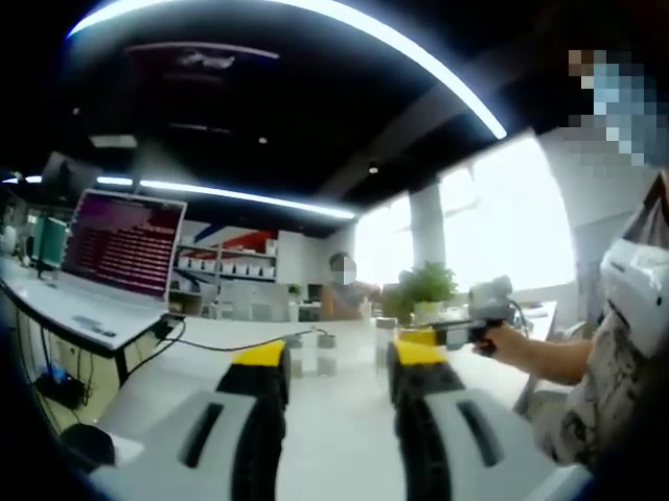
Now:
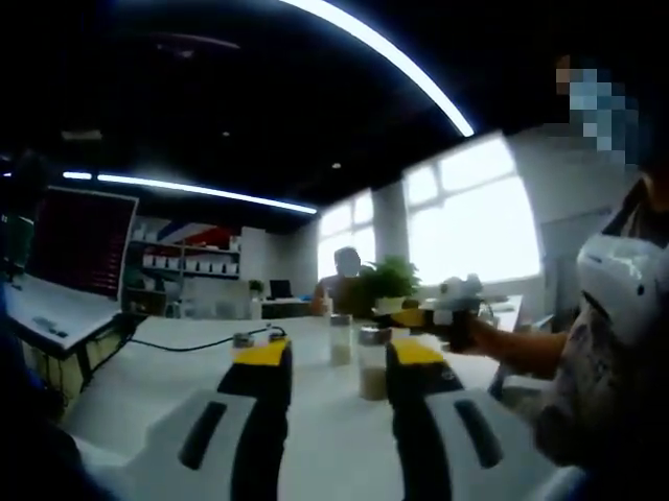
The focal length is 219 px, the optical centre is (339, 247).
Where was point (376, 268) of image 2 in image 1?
[415, 273]
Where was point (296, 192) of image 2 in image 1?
[332, 197]
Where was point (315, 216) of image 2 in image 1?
[352, 221]
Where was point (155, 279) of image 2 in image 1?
[191, 280]
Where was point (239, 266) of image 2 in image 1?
[276, 270]
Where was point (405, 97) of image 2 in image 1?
[436, 100]
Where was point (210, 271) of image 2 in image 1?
[247, 274]
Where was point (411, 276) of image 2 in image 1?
[449, 281]
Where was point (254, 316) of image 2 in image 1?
[292, 319]
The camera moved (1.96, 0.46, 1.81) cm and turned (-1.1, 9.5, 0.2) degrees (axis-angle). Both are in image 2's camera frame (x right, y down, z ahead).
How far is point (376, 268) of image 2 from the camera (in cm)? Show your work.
Same point in image 1: (415, 273)
Lens distortion: small
With the camera's turn undone = (415, 273) rotated by (1.1, -9.5, -0.2) degrees = (376, 268)
Parallax in x = 376 - 376 = 0 px, too small to triangulate
Depth ~ 121.9 cm
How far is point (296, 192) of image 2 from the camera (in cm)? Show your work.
Same point in image 1: (332, 197)
Lens distortion: small
With the camera's turn undone = (332, 197) rotated by (1.1, -9.5, -0.2) degrees = (295, 192)
Parallax in x = 295 - 296 = -1 px, too small to triangulate
Depth ~ 449.2 cm
